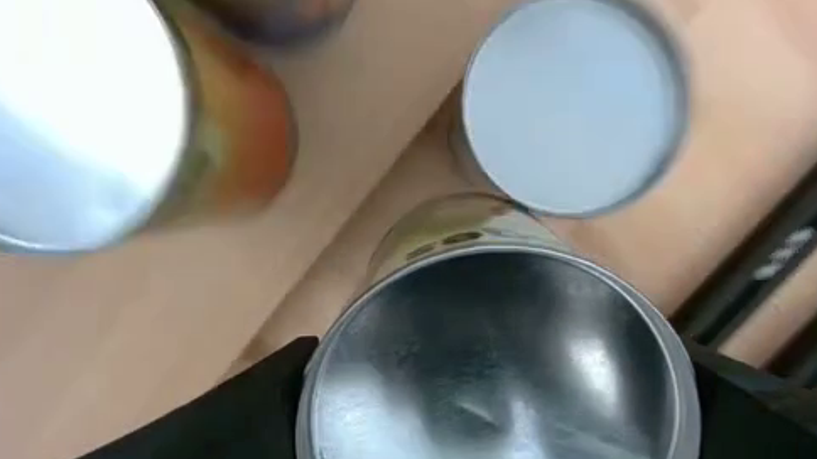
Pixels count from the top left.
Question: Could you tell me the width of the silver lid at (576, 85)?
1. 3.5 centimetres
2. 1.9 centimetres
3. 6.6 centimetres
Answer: 3

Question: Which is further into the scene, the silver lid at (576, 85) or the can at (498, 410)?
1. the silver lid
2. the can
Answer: 1

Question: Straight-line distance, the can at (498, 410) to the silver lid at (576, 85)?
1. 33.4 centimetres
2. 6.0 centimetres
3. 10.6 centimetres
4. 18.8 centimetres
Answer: 3

